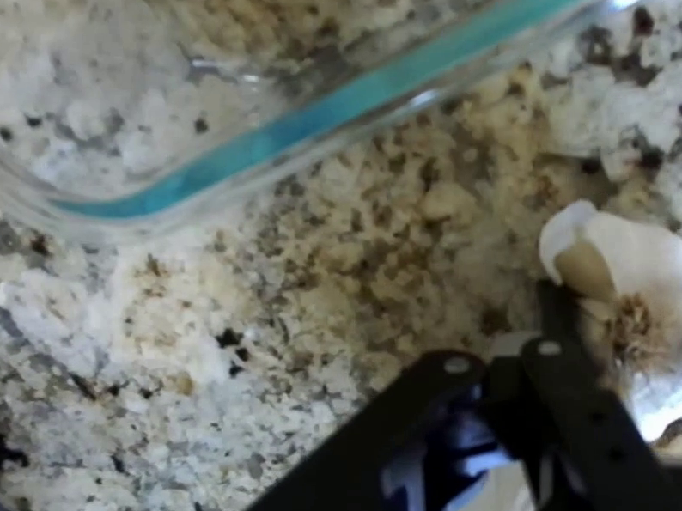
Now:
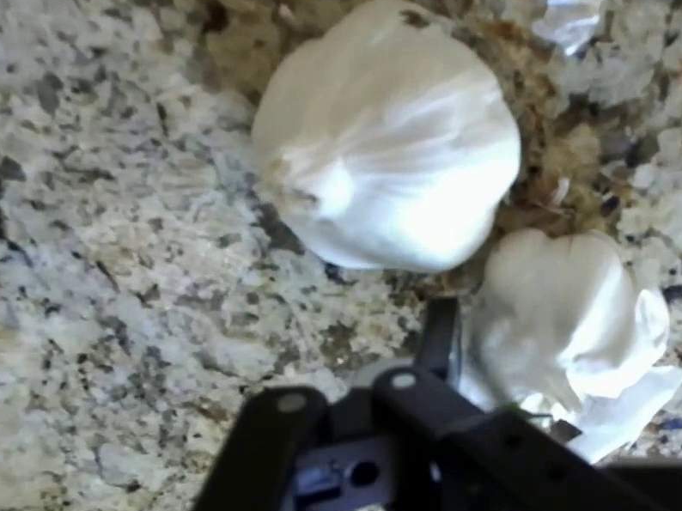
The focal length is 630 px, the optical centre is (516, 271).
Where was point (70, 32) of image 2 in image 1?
[267, 425]
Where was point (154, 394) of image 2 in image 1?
out of view
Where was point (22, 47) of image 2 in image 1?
[234, 439]
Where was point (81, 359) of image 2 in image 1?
out of view
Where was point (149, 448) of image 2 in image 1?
out of view
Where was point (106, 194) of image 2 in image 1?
out of view
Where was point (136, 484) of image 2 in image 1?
out of view
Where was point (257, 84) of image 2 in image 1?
hidden
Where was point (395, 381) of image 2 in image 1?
on the gripper
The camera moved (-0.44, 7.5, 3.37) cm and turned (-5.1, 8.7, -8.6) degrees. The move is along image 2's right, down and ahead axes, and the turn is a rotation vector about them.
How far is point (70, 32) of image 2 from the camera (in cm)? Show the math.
In image 1: (267, 425)
Lens distortion: small
Without the rotation = (267, 425) rotated by (5.1, -8.7, 8.6) degrees = (136, 328)
Parallax in y = 328 - 32 = 296 px
Pixels from centre = 328 - 271 = 57 px
Depth = (focal length * move down - pixels from centre * move ahead) / parallax = (630 * 7.5 - 57 * 3.37) / 296 = (4725 - 192.09) / 296 = 4532.91 / 296 = 15.3 cm
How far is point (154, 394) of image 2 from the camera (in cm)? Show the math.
In image 1: out of view, so can't triangulate
Depth ~ 19.6 cm
